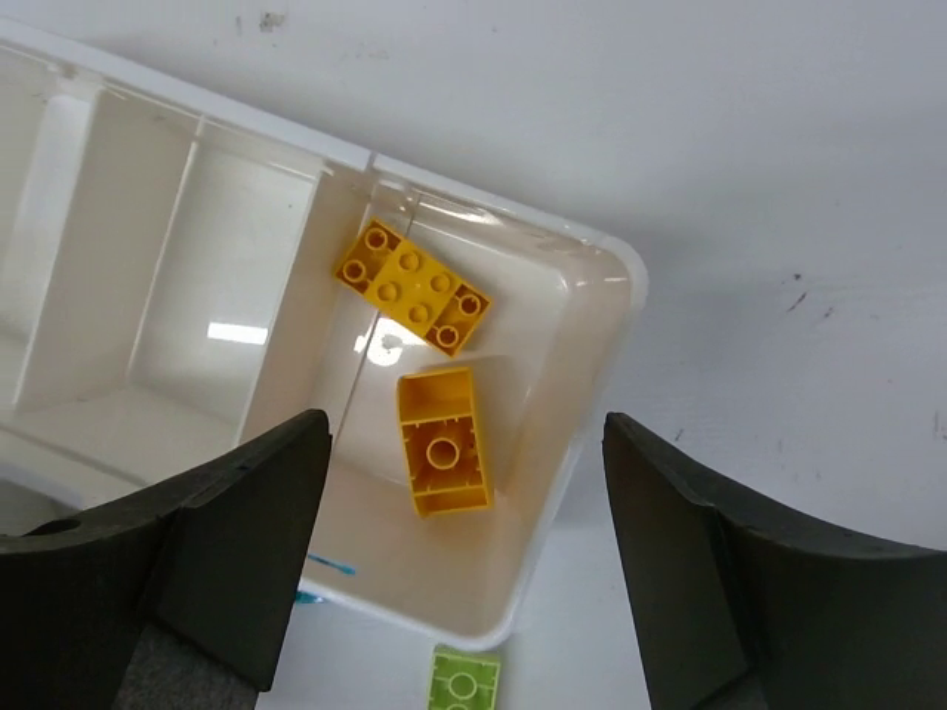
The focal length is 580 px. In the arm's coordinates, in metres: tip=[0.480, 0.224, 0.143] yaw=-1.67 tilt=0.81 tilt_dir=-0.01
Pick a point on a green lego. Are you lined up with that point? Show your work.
Green lego: at (465, 679)
Spot straight below the gripper: (501, 374)
Error right in the picture: about -0.015 m
Error up in the picture: about -0.141 m
Picture right, in the arm's axes = (cos(yaw), sin(yaw)) = (cos(-1.67), sin(-1.67)) = (-0.099, -0.995)
Picture up, in the arm's axes = (-sin(yaw), cos(yaw)) = (0.995, -0.099)
Move = error right * picture right + error up * picture up = -0.015 * (-0.099, -0.995) + (-0.141) * (0.995, -0.099) = (-0.139, 0.029) m
Goal = tip + move = (0.480, 0.224) + (-0.139, 0.029) = (0.341, 0.253) m
Length of the move = sqrt((-0.139)^2 + 0.029^2) = 0.142 m
Lined up (within 0.02 m)? 0.142 >= 0.02, so no
